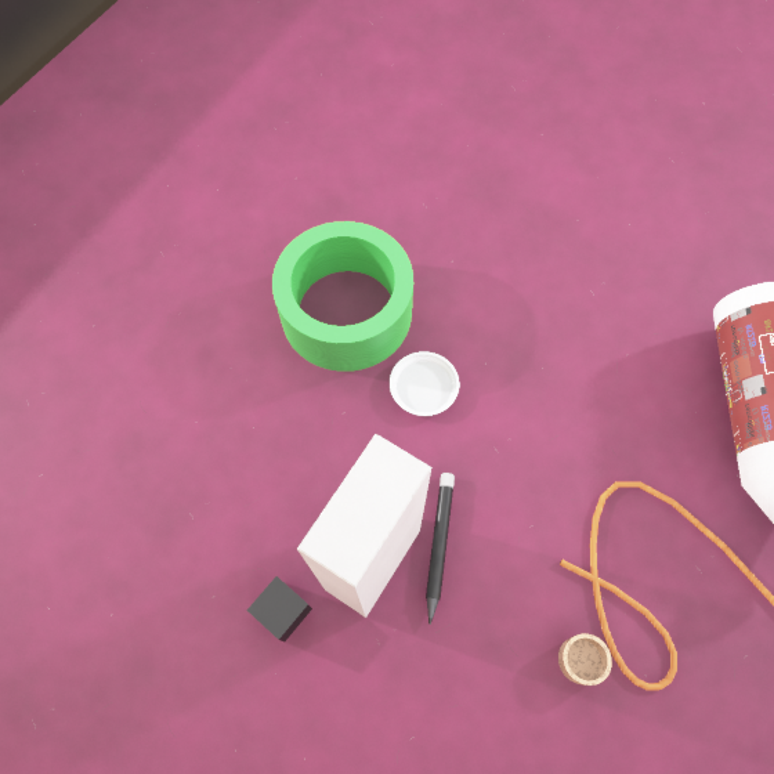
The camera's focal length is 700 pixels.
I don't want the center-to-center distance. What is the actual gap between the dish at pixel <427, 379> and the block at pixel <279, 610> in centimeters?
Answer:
15 centimetres
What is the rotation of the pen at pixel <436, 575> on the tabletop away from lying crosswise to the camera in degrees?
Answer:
81°
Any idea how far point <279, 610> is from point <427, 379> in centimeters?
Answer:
20 centimetres
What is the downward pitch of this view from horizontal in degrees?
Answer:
67°
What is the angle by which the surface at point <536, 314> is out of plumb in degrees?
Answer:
90°
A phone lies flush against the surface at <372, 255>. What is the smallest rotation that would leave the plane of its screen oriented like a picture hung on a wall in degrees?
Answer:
0°
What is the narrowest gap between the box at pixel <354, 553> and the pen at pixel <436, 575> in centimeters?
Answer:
1 centimetre
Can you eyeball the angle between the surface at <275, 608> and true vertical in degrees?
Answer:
90°
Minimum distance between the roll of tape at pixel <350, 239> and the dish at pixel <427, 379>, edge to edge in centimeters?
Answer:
1 centimetre
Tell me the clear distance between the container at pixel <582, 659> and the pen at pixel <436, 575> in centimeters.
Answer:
8 centimetres
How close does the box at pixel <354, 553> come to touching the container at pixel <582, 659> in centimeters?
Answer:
12 centimetres
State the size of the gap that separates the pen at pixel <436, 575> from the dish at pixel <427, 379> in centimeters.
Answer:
4 centimetres
